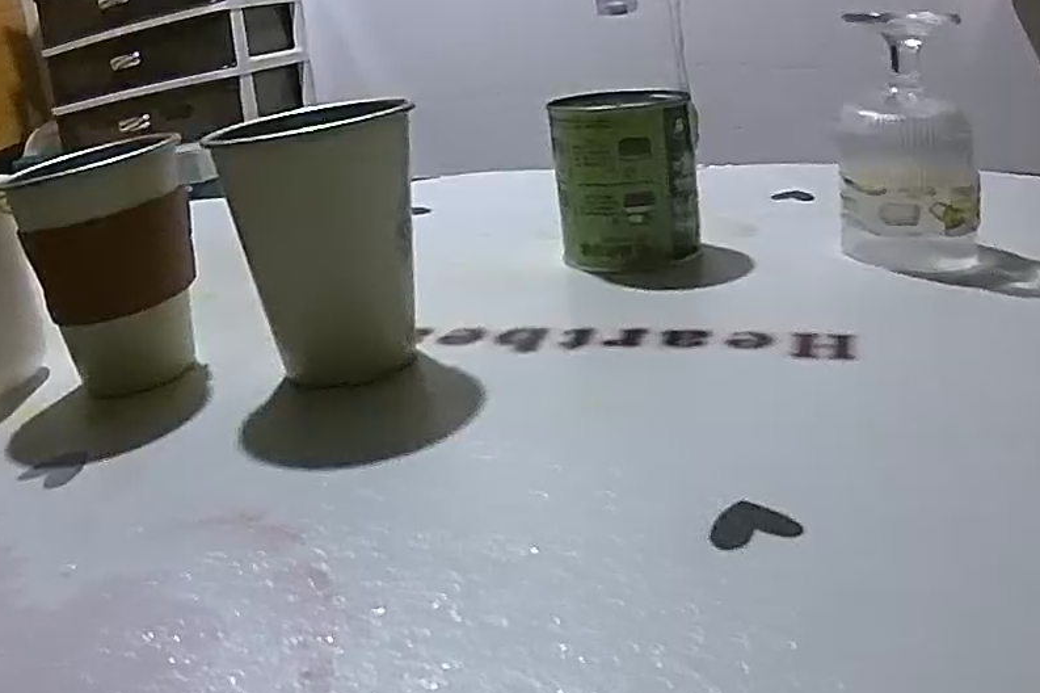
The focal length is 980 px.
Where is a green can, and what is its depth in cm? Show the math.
Position in the image: (626, 183)
Opposite edges: (556, 189), (697, 175)
Size in the image = √((697 − 556)² + (189 − 175)²) = 142 px
Physical size ≈ 6.9 cm
Depth = focal length × physical size ÷ size in the image = 980 × 6.9 ÷ 142 = 47.6 cm
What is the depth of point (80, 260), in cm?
37.2
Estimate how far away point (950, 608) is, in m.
0.204
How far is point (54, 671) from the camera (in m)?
0.234
